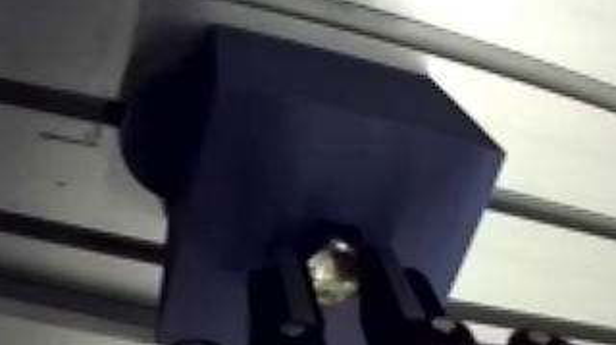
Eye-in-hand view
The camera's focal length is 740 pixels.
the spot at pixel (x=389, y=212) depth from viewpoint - 18 cm
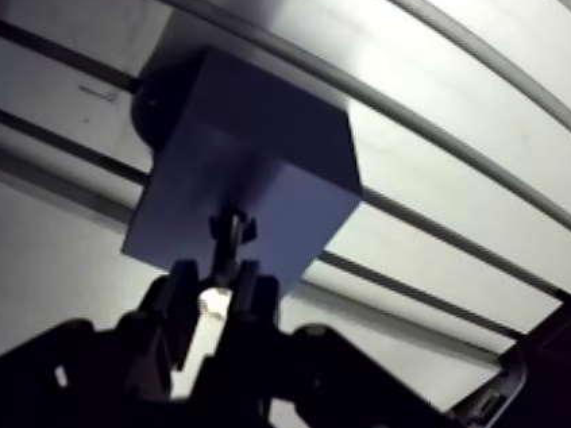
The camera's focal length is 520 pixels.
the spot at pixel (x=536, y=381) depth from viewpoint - 211 cm
